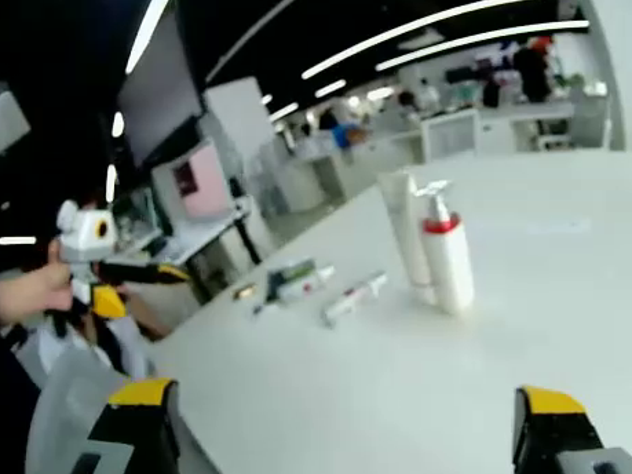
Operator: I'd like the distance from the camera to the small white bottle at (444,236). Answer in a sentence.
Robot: In camera coordinates, the small white bottle at (444,236) has a depth of 30.6 cm.
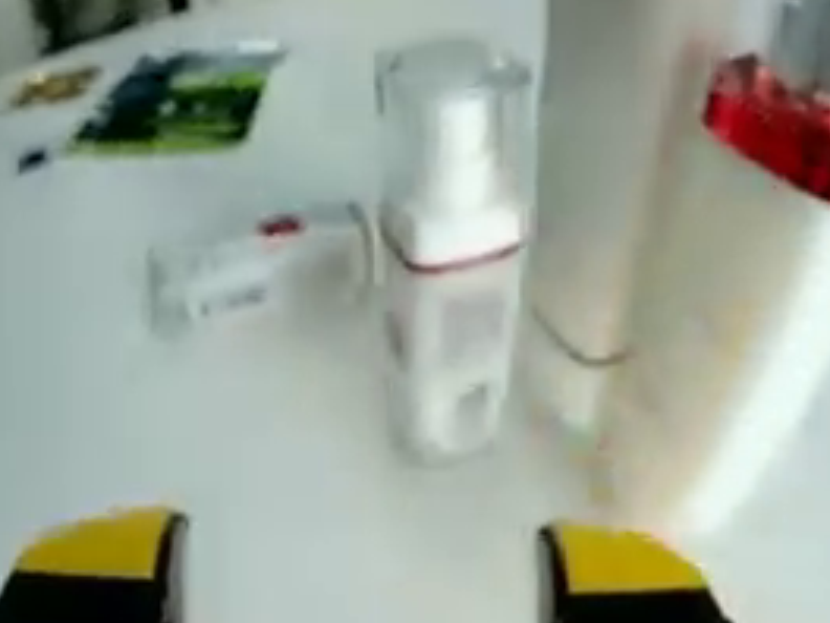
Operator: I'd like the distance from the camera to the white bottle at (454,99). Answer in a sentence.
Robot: In camera coordinates, the white bottle at (454,99) has a depth of 12.9 cm.
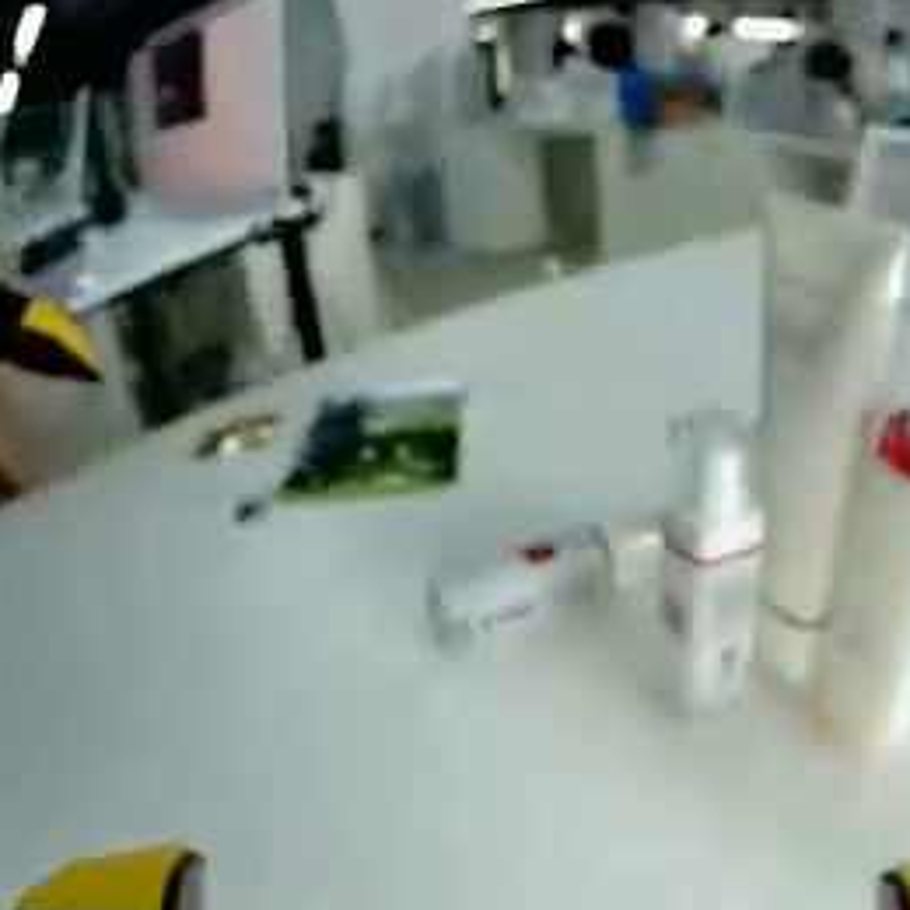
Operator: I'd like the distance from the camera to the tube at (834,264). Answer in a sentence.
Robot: In camera coordinates, the tube at (834,264) has a depth of 20.8 cm.
